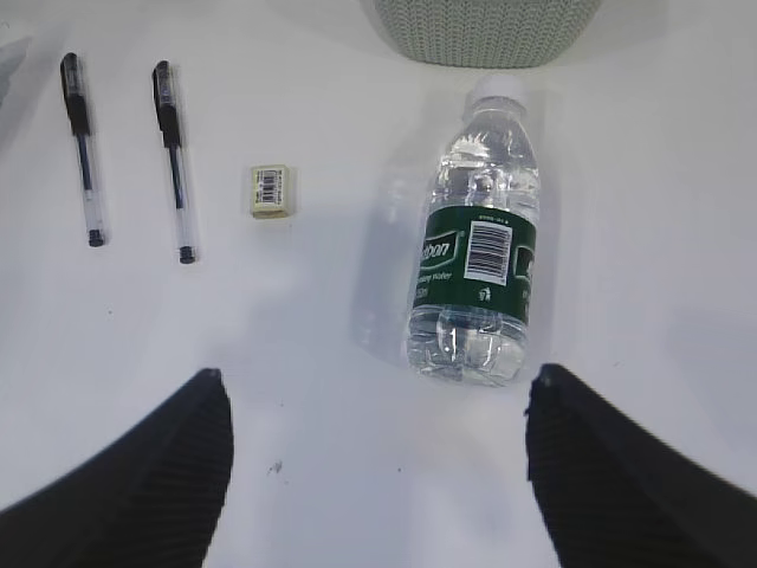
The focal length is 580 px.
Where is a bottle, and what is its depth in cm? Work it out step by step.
Location: (468, 318)
Edges: (427, 223), (535, 234)
Size in the image = √((535 - 427)² + (234 - 223)²) = 109 px
Real size ≈ 5.6 cm
Distance = focal length · real size / size in the image = 580 · 5.6 / 109 = 29.8 cm
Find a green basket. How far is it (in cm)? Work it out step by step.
Location: (495, 34)
Edges: (389, 34), (580, 34)
Size in the image = 580 - 389 = 191 px
Real size ≈ 11.8 cm
Distance = focal length · real size / size in the image = 580 · 11.8 / 191 = 35.8 cm
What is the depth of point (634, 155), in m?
0.362
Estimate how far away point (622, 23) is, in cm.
39.6
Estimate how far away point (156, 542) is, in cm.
8.4
